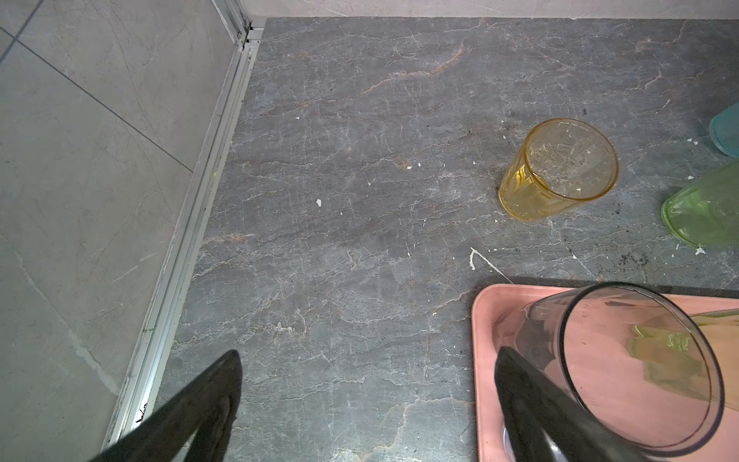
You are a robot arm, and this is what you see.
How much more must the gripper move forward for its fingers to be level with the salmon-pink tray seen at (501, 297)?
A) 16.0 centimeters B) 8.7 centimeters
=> A) 16.0 centimeters
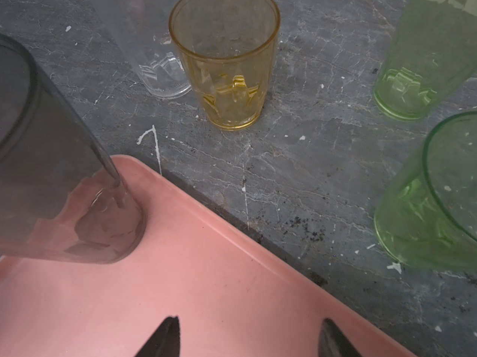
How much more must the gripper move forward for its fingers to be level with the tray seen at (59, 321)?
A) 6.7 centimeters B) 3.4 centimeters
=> A) 6.7 centimeters
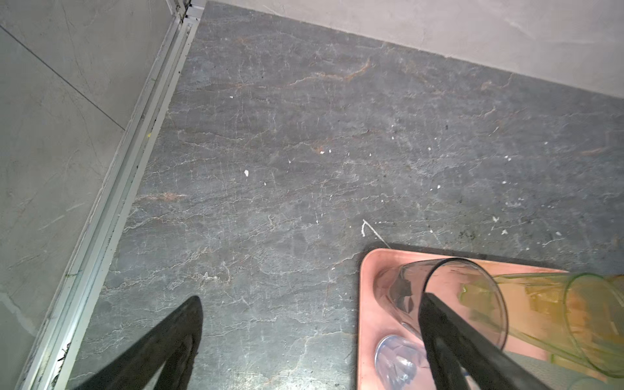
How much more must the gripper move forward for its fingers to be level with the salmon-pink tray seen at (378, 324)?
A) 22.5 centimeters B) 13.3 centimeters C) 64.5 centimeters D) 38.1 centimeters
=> B) 13.3 centimeters
